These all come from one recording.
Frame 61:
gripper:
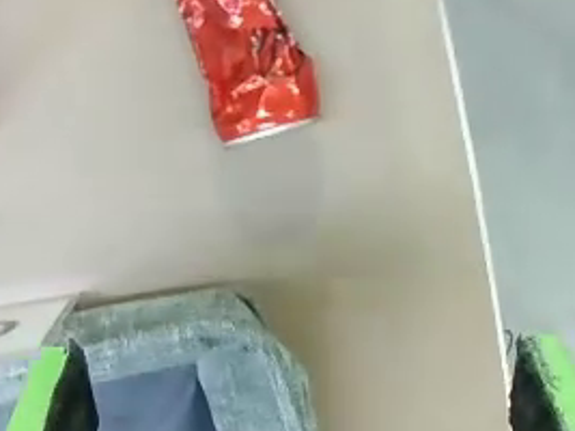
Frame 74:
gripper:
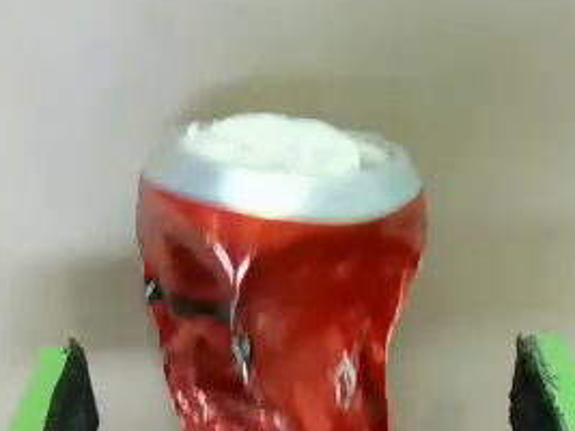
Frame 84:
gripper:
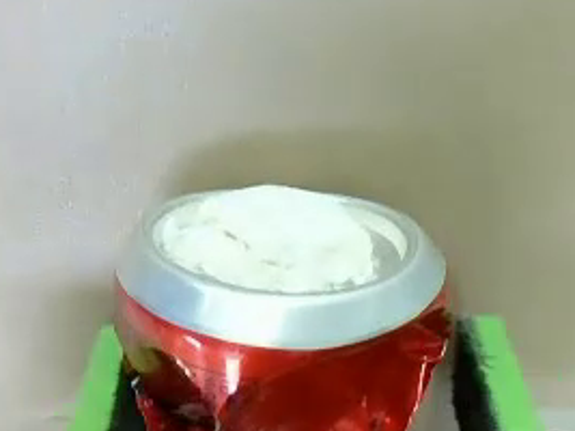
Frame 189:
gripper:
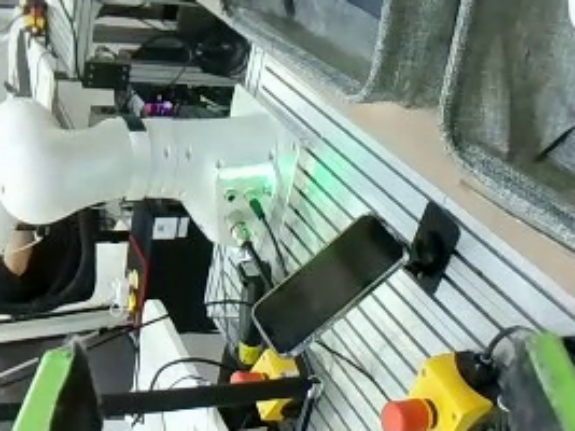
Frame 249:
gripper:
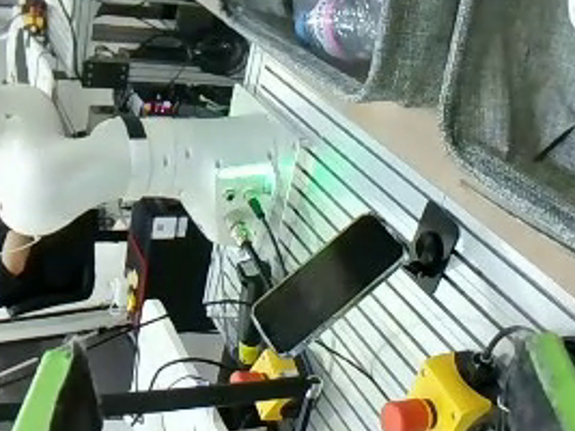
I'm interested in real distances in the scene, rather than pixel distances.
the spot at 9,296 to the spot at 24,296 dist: 9.0 centimeters
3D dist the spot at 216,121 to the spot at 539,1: 73.4 centimeters
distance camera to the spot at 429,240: 79.4 centimeters
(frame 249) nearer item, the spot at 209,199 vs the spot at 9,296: the spot at 209,199
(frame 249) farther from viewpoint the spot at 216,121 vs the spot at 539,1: the spot at 216,121
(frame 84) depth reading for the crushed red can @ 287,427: 11.6 centimeters
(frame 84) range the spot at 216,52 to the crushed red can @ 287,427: 6.6 centimeters
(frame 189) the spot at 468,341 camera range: 75.4 centimeters
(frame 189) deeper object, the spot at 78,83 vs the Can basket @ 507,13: the spot at 78,83
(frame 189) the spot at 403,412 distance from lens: 70.1 centimeters
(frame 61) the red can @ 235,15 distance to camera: 35.7 centimeters
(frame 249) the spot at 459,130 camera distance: 43.0 centimeters
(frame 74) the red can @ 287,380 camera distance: 13.9 centimeters
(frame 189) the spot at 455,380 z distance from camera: 70.9 centimeters
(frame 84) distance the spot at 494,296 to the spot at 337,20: 6.6 centimeters
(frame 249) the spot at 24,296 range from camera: 303.1 centimeters
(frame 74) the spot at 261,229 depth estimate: 12.5 centimeters
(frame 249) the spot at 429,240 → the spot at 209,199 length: 38.5 centimeters
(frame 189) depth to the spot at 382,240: 76.2 centimeters
